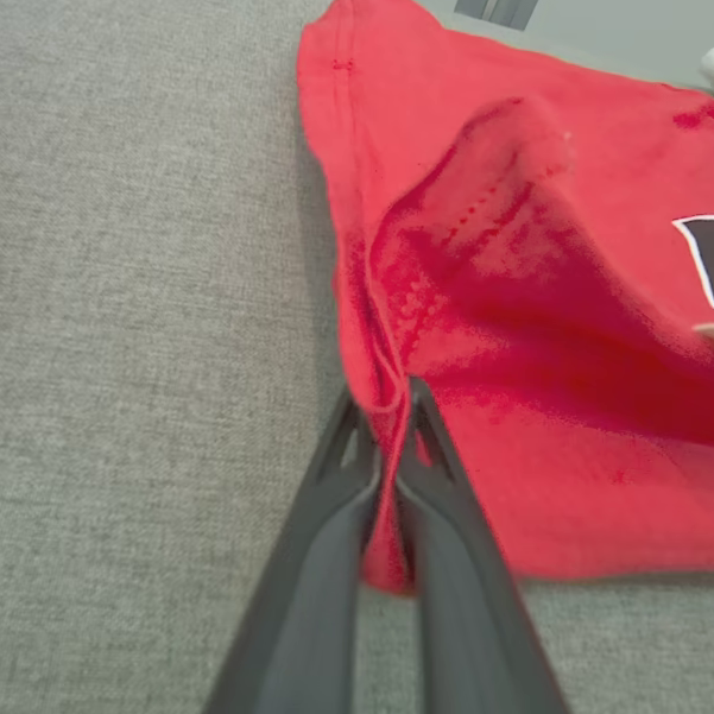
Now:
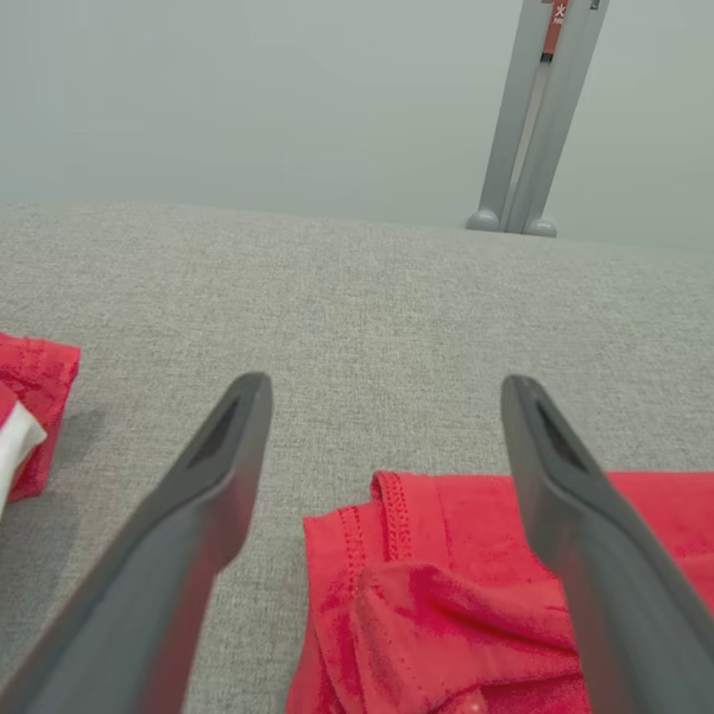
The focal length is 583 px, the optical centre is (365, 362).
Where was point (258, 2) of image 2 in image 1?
out of view
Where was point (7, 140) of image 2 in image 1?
out of view
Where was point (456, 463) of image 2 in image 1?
hidden
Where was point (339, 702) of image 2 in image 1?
moved
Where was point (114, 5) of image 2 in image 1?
out of view
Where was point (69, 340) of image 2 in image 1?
out of view
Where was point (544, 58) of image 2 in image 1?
out of view
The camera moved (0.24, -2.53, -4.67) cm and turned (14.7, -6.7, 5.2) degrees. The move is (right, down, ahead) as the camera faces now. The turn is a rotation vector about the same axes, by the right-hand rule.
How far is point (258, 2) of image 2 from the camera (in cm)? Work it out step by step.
Match in image 1: out of view, so can't triangulate
Estimated depth: about 56.7 cm
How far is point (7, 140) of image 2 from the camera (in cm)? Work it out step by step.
Match in image 1: out of view, so can't triangulate
Estimated depth: about 65.0 cm
